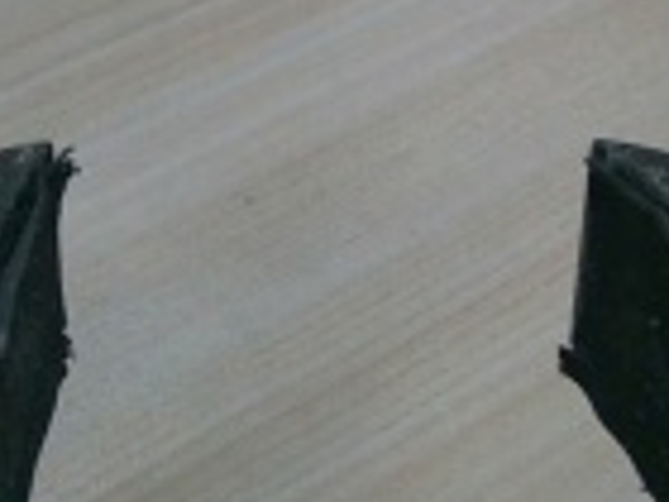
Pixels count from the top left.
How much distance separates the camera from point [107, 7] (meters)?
0.187 meters
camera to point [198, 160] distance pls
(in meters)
0.181 meters
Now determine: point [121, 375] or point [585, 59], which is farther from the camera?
point [585, 59]
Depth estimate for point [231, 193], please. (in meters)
0.180 meters
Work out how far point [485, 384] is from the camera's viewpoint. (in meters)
0.178 meters
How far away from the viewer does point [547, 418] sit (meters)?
0.178 meters
